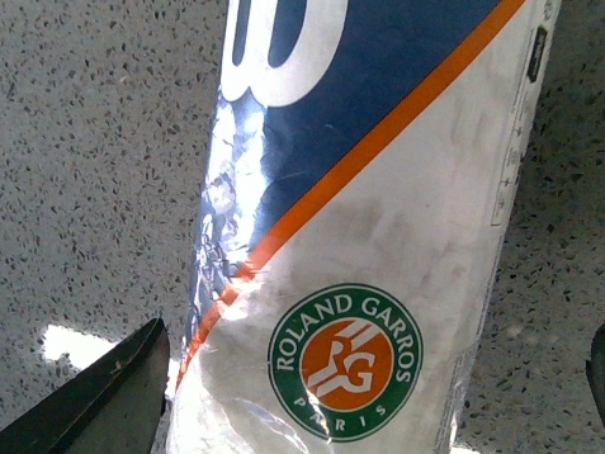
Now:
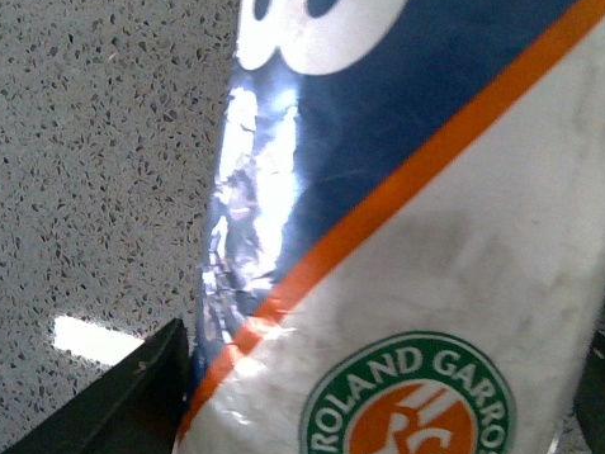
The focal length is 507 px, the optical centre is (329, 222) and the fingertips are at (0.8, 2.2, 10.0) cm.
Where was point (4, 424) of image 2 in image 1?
[23, 402]
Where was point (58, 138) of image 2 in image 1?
[75, 149]
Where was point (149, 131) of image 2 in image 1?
[155, 142]
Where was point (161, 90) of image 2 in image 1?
[166, 108]
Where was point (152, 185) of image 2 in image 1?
[158, 189]
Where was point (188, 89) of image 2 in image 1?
[189, 106]
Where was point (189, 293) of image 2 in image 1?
[190, 281]
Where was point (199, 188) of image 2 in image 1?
[198, 190]
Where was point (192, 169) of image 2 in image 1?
[192, 174]
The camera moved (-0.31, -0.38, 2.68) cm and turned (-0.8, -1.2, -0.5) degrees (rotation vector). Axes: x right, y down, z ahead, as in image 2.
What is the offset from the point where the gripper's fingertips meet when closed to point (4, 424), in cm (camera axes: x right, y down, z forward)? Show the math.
Same point in image 1: (23, 402)
Lens distortion: small
With the camera's turn undone = (23, 402) rotated by (0.8, 1.2, 0.5) degrees = (37, 389)
Parallax in y = 389 - 424 = -35 px
Pixels from centre = 389 - 222 = 167 px
Depth = (focal length × move down - pixels from centre × move ahead) / parallax = (507 × (-0.38) - 167 × 2.68) / (-35) = (-192.66 - 447.56) / (-35) = -640.22 / (-35) = 18.3 cm
Right of the camera ≈ -11.9 cm
Down from the camera ≈ 7.4 cm
From the fingertips = (right, down, depth) - fingertips = (-11.9, 7.4, 18.3) - (0.8, 2.2, 10.0) = (-12.7, 5.2, 8.3) cm
If I closed now, would that point be between the fingertips? no
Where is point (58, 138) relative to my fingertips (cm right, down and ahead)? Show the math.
Same point in image 1: (75, 149)
Lens distortion: small
With the camera's turn undone = (75, 149) rotated by (0.8, 1.2, 0.5) degrees = (88, 140)
Parallax in x = 88 - 58 = 30 px
Pixels from centre = 88 - 329 = -241 px
Depth = (focal length × move right - pixels from centre × move ahead) / parallax = (507 × (-0.31) - (-241) × 2.68) / 30 = (-157.17 - (-645.88)) / 30 = 488.71 / 30 = 16.3 cm
Right of the camera = (x - centre x) × depth / focal length = (58 - 329) × 16.3 / 507 = -8.7 cm
Down from the camera = (y - centre y) × depth / focal length = (138 - 222) × 16.3 / 507 = -2.7 cm
From the fingertips = (right, down, depth) - fingertips = (-8.7, -2.7, 16.3) - (0.8, 2.2, 10.0) = (-9.5, -4.9, 6.3) cm
If I closed now, would that point be between the fingertips? no
